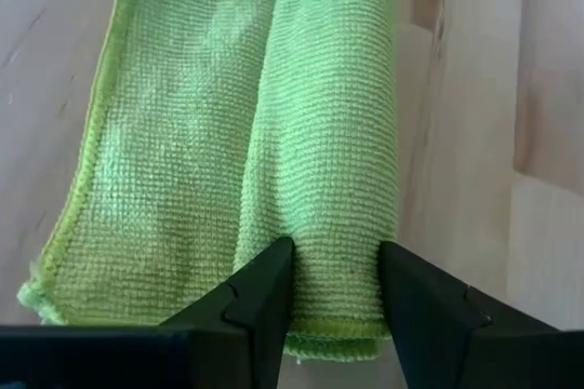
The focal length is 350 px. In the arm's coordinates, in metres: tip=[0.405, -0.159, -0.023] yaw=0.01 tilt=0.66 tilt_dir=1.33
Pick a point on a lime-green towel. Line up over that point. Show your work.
Lime-green towel: at (239, 150)
Spot straight below the gripper: (341, 258)
Error right in the picture ~ -0.034 m
Error up in the picture ~ 0.036 m
Picture right, in the arm's axes = (cos(yaw), sin(yaw)) = (cos(0.01), sin(0.01)) = (1.000, 0.010)
Picture up, in the arm's axes = (-sin(yaw), cos(yaw)) = (-0.010, 1.000)
Move = error right * picture right + error up * picture up = -0.034 * (1.000, 0.010) + 0.036 * (-0.010, 1.000) = (-0.034, 0.036) m
Target = tip + move = (0.405, -0.159) + (-0.034, 0.036) = (0.371, -0.123) m
Distance to move = sqrt((-0.034)**2 + 0.036**2) = 0.050 m
Lined up before moving (within 0.02 m)? 0.050 >= 0.02, so no
